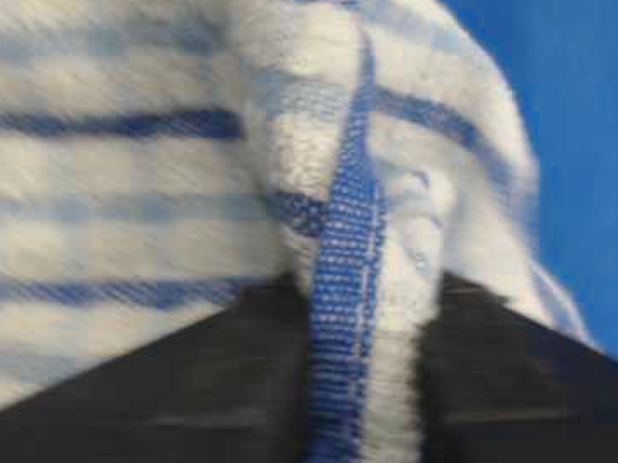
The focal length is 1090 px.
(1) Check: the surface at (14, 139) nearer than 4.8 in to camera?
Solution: No
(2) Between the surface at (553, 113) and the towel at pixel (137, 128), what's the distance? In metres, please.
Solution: About 0.07 m
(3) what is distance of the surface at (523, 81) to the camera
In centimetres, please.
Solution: About 19 cm
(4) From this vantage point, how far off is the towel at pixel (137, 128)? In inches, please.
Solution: About 7 in
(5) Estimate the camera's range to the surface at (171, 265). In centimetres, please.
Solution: About 17 cm
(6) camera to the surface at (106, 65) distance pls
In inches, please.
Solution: About 7 in
